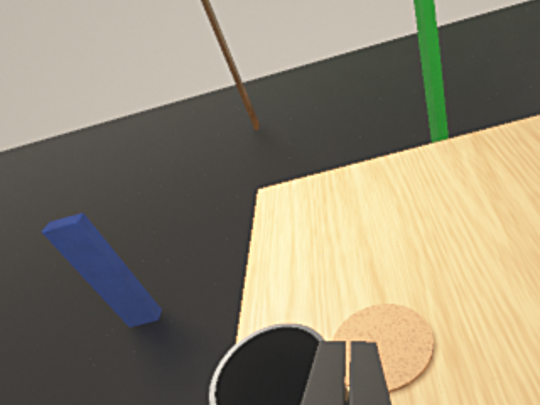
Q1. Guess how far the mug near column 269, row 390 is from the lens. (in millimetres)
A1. 281mm.

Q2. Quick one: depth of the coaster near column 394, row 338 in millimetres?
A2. 332mm.

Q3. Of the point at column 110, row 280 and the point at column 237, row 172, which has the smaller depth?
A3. The point at column 110, row 280.

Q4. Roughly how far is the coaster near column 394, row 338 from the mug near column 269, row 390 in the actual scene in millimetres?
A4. 117mm.

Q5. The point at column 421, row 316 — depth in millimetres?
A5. 340mm.

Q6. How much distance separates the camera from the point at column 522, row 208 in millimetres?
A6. 406mm.

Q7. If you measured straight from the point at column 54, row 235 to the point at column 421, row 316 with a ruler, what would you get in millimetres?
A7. 1662mm.

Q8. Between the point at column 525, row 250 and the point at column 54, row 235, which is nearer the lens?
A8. The point at column 525, row 250.

